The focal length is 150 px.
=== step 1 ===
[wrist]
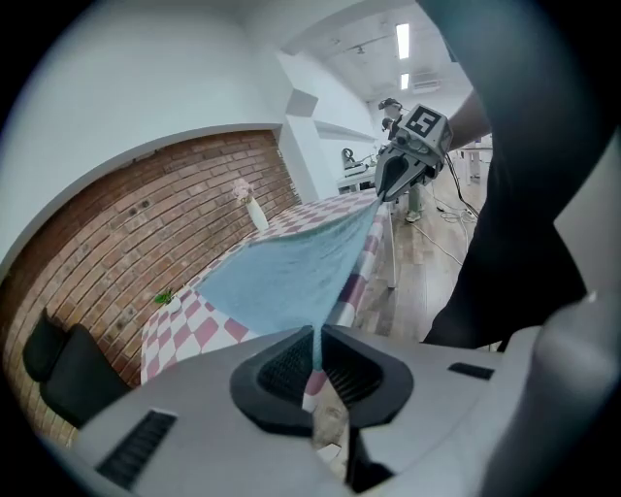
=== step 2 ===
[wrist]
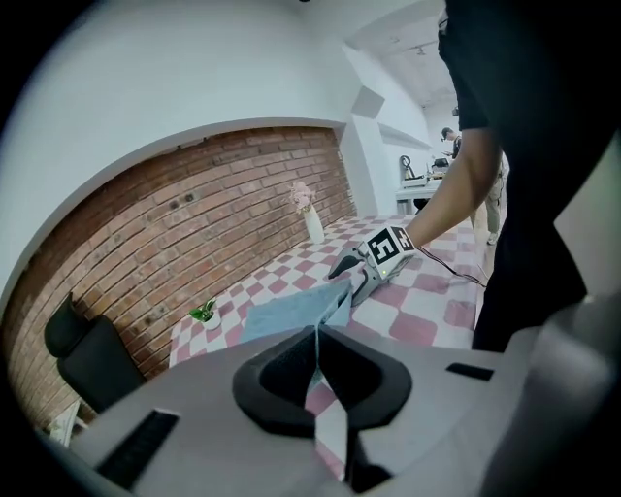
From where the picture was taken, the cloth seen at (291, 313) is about 38.0 centimetres away.
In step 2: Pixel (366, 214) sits 116.7 centimetres from the camera.
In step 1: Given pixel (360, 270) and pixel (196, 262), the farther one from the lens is pixel (196, 262).
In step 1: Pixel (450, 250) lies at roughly 107.4 centimetres from the camera.
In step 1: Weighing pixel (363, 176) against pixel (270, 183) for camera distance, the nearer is pixel (270, 183).
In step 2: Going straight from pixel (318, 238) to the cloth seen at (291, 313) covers 45.6 centimetres.
